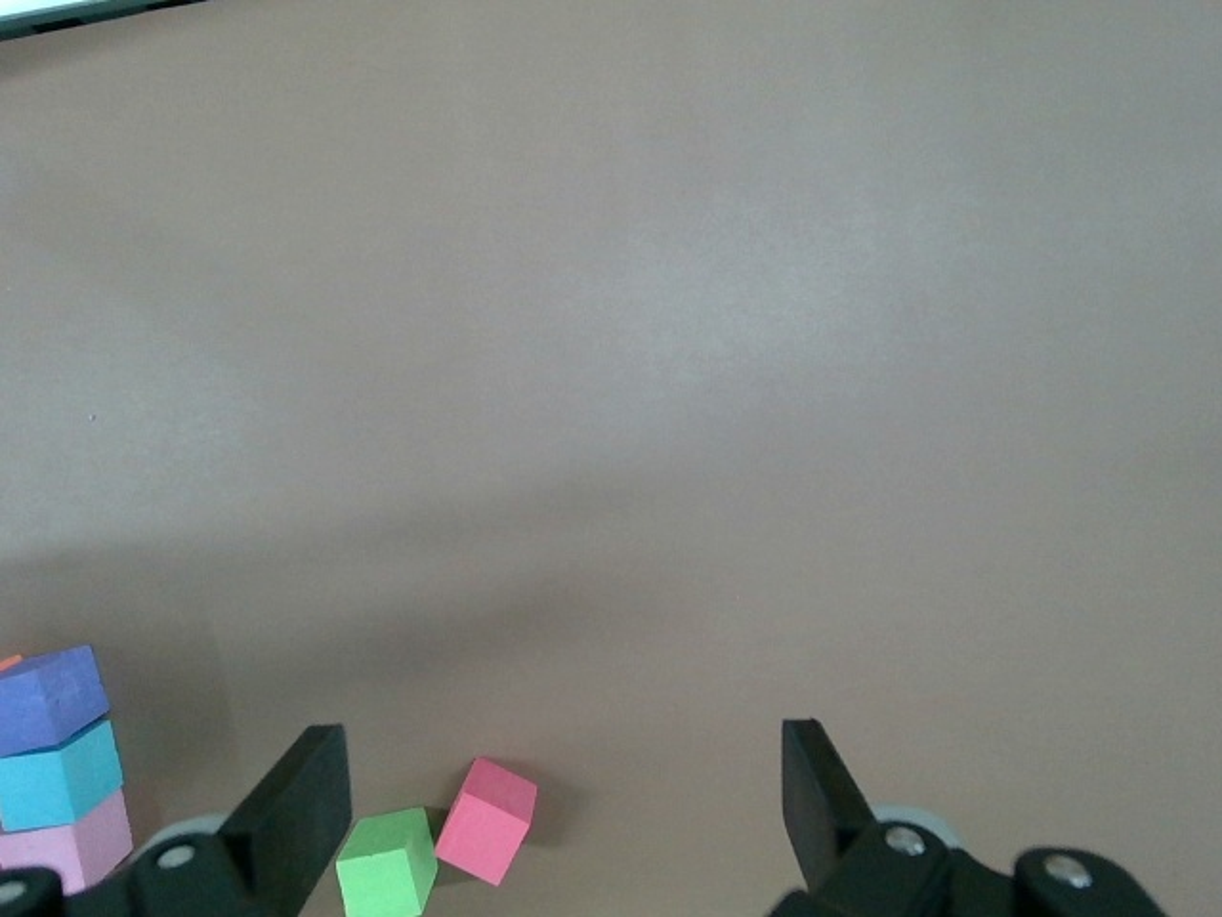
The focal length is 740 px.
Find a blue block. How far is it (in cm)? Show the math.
Pixel: (52, 788)
Edge pixels: (45, 750), (74, 823)
Size in pixels = sqrt((74 - 45)**2 + (823 - 750)**2) = 79 px
Physical size ~ 6.4 cm
Depth = focal length * physical size / size in pixels = 740 * 6.4 / 79 = 59.9 cm
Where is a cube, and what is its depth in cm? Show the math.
Pixel: (485, 830)
Edge pixels: (455, 804), (524, 837)
Size in pixels = sqrt((524 - 455)**2 + (837 - 804)**2) = 76 px
Physical size ~ 6.1 cm
Depth = focal length * physical size / size in pixels = 740 * 6.1 / 76 = 59.4 cm
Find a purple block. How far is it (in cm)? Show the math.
Pixel: (52, 696)
Edge pixels: (38, 658), (58, 743)
Size in pixels = sqrt((58 - 38)**2 + (743 - 658)**2) = 87 px
Physical size ~ 7.1 cm
Depth = focal length * physical size / size in pixels = 740 * 7.1 / 87 = 60.4 cm
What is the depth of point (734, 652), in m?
0.624
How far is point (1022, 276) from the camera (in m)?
0.588
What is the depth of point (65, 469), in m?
0.619
